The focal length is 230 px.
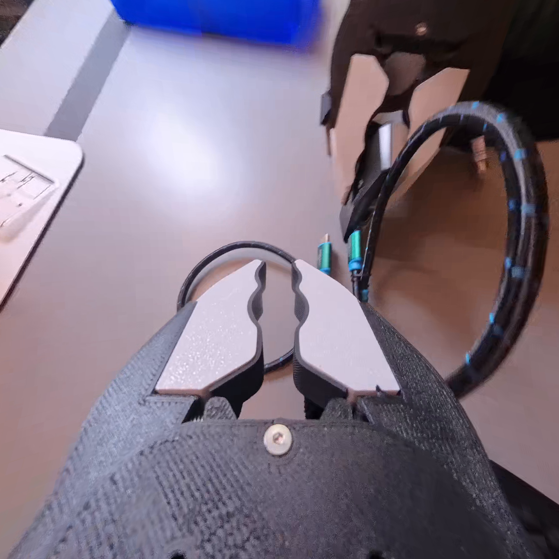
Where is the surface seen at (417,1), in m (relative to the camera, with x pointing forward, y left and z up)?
(0.129, -0.076, 0.153)

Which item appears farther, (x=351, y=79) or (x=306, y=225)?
(x=306, y=225)

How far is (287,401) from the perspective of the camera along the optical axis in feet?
0.644

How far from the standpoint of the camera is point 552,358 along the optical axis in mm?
195

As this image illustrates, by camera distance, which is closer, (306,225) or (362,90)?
(362,90)

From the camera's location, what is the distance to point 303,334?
0.263ft

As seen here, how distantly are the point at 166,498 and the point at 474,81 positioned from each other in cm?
23.2

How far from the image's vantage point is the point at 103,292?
233 millimetres

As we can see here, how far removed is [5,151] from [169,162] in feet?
0.678

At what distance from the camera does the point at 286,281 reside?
22.6 cm

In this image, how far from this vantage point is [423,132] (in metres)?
0.111

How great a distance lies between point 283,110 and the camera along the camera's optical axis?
0.940 feet

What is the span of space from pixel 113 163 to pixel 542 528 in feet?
1.595

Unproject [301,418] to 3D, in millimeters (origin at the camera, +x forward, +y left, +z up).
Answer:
(192, -18, -114)

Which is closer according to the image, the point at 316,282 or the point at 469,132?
the point at 316,282

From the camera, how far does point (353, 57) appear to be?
0.147 m

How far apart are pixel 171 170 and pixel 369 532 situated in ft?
1.043

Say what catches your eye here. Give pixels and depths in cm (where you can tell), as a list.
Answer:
- grey adapter [360,208]: 17.9 cm
- thin black-and-blue braided cable [239,246]
- loose green plug [324,257]: 21.3 cm
- blue bin [211,18]: 31.4 cm
